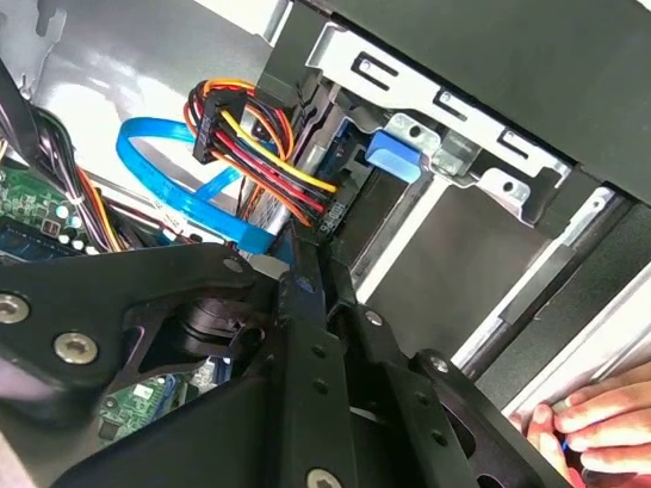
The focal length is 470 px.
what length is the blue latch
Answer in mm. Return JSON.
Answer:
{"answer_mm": 17}
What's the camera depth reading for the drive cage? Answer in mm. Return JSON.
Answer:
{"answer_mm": 150}
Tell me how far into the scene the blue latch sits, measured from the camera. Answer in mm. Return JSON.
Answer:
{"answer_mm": 141}
